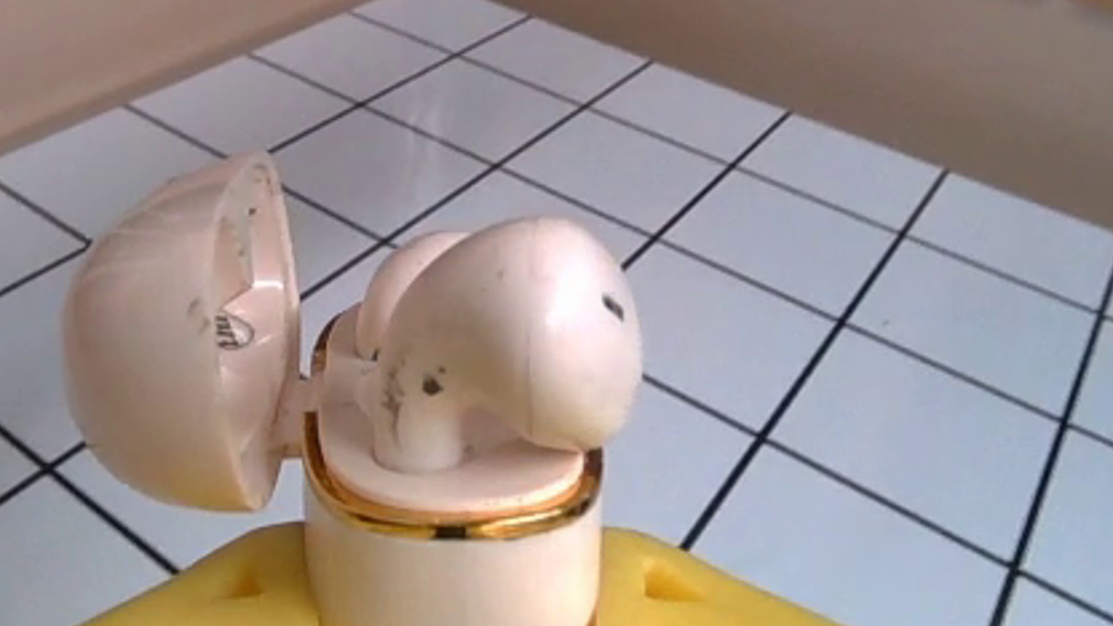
Before I pick it up, is the earbud at pixel (509, 327) wider than 2 in? Yes or no?
Answer:
no
camera to the lid at pixel (180, 306) distance pls
Reply in plain English.
Answer:
2.7 in, roughly.
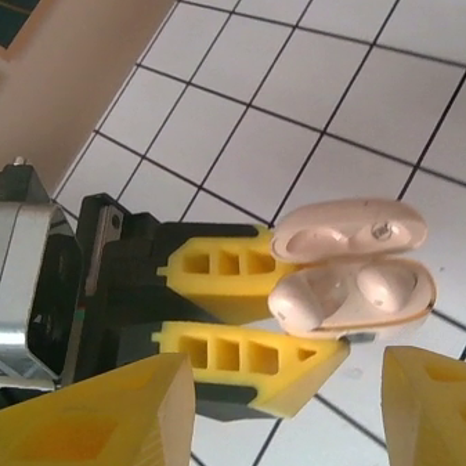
camera to the earbud at pixel (386, 285) distance pls
Reply in plain English.
Answer:
6.8 in, roughly.
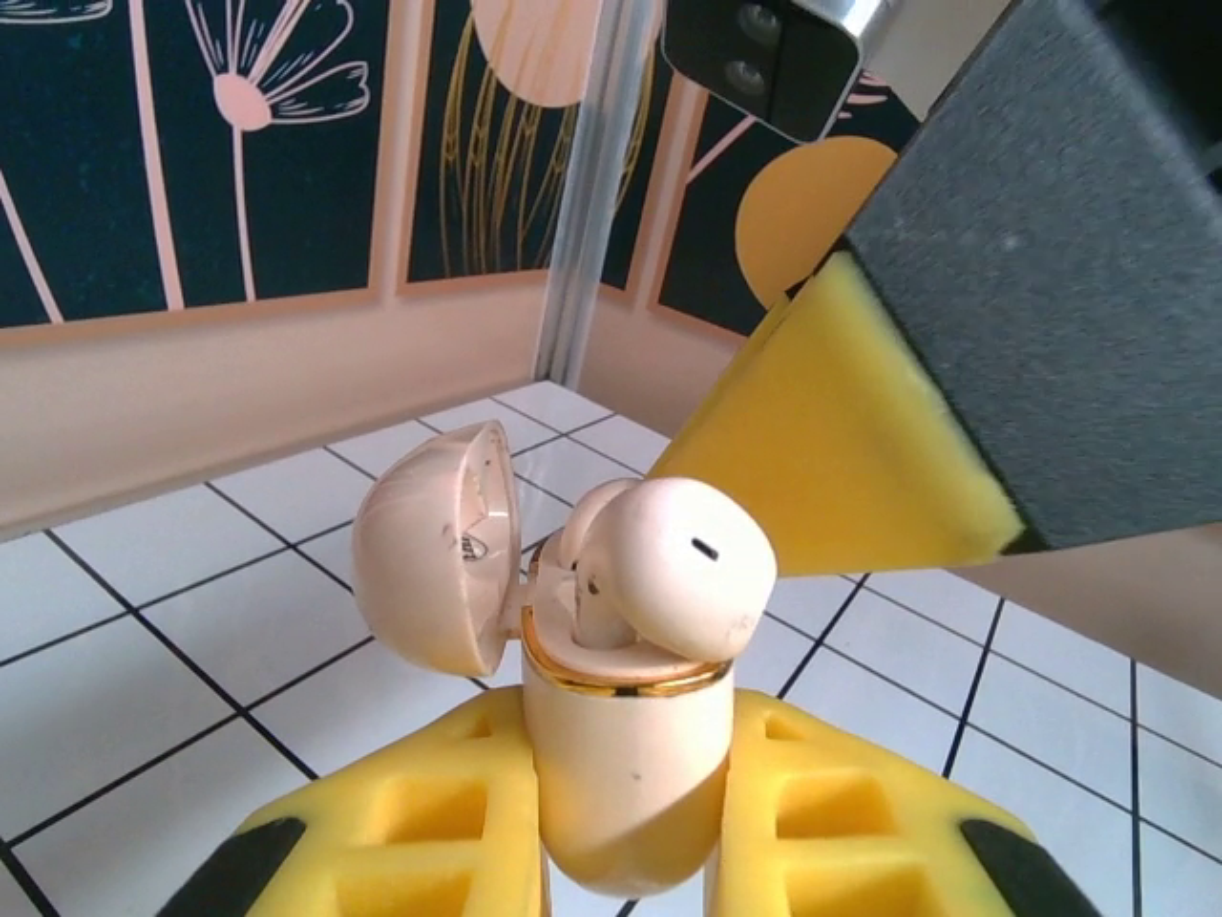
camera to the lid distance pls
Reply in plain English.
Answer:
3.4 in, roughly.
